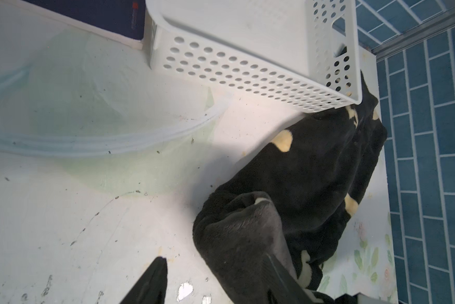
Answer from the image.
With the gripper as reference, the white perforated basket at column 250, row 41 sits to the right.
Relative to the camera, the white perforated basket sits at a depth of 0.286 metres.
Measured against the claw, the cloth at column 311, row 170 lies right.
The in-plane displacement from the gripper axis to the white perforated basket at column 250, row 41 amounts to 0.056 metres right and 0.111 metres up.
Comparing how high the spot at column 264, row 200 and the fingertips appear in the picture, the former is higher.
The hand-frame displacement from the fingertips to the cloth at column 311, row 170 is 0.165 metres right, 0.075 metres down and 0.195 metres forward.
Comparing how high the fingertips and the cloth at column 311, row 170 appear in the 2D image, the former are lower.
